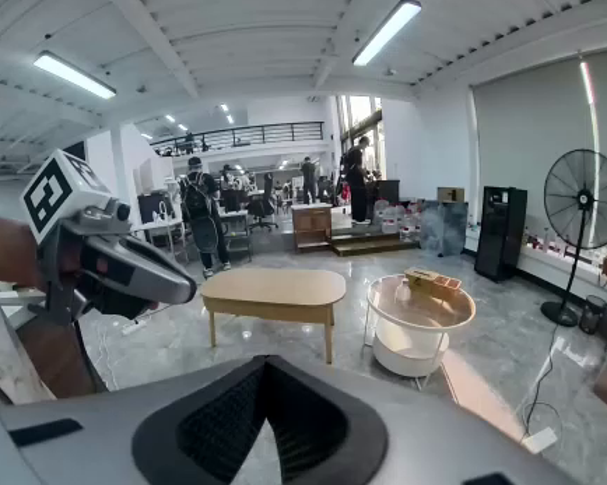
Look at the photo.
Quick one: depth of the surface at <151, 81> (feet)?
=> roughly 7.5ft
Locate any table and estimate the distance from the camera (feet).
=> <378, 308>, 3.8ft
